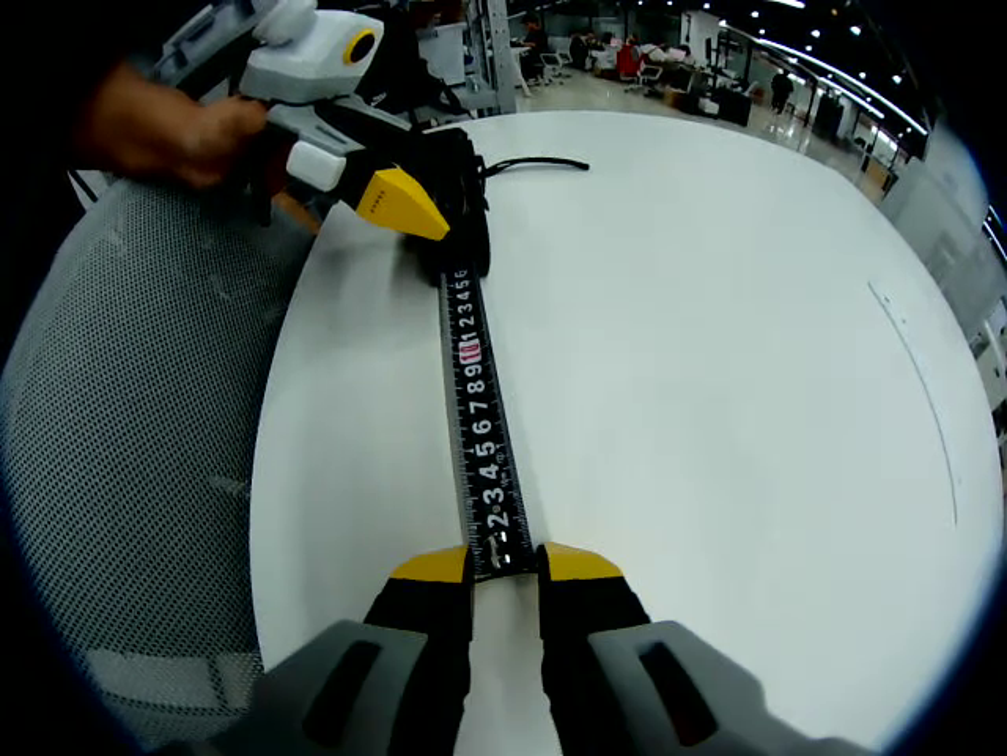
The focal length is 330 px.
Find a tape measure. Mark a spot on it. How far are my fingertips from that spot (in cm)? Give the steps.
Where the fingertips would meet: at (519, 541), depth: about 12.5 cm
Tape measure: at (491, 504), depth: about 12.1 cm
Ahead = object depth - fingertip depth = 12.1 - 12.5 = -0.4 cm
Right of the fingertips: about -1.1 cm
Down from the fingertips: about -1.8 cm
Distance = sqrt(ahead^2 + right^2 + down^2) = sqrt((-0.4)^2 + (-1.1)^2 + (-1.8)^2) = 2.1 cm
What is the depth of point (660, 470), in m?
0.140
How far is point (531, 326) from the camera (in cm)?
18.3
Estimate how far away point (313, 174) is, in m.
0.122
